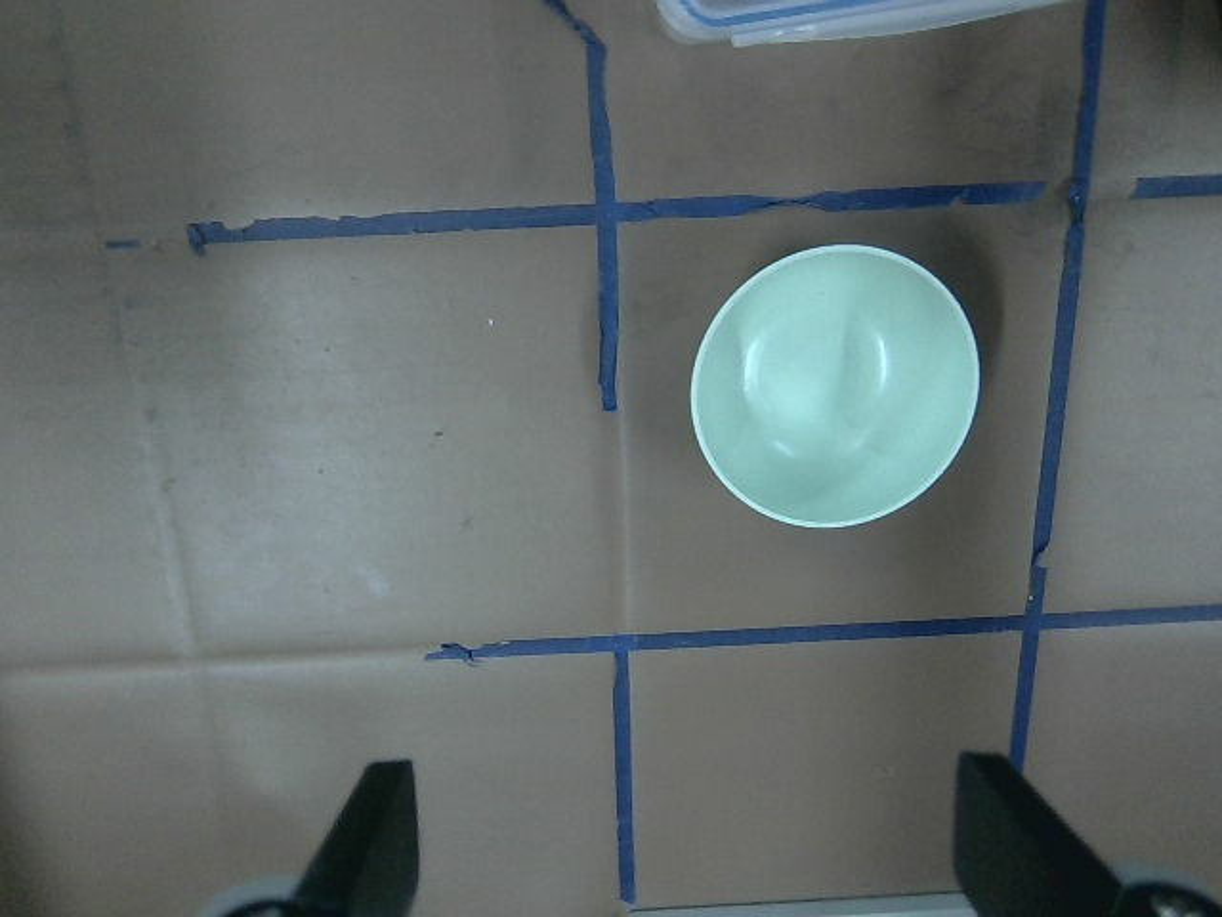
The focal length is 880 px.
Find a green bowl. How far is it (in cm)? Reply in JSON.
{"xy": [837, 367], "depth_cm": 45.9}
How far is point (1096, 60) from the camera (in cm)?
42.3
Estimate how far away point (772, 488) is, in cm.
44.5
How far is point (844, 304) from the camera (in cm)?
44.5
